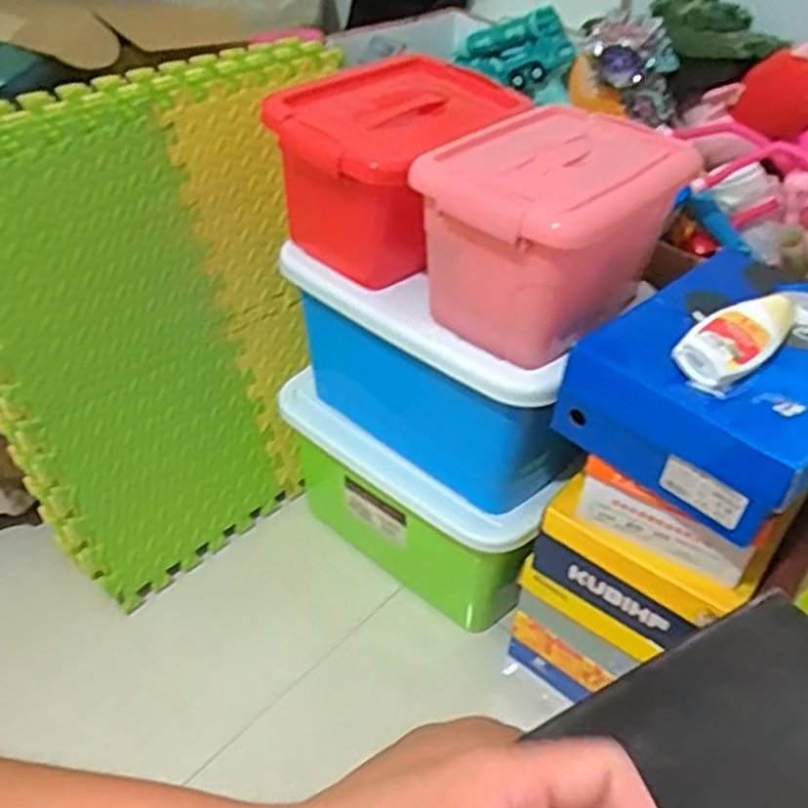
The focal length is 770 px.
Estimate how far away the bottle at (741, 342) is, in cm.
66.7
